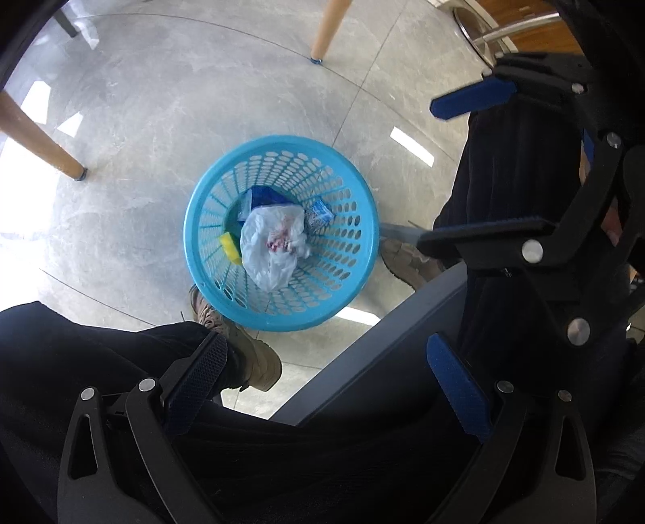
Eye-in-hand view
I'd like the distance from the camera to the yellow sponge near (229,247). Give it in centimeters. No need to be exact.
42 cm.
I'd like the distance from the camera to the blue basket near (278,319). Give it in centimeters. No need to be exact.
33 cm.
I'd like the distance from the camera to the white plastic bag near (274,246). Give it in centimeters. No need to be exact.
43 cm.
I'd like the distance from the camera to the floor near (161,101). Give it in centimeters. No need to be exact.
38 cm.
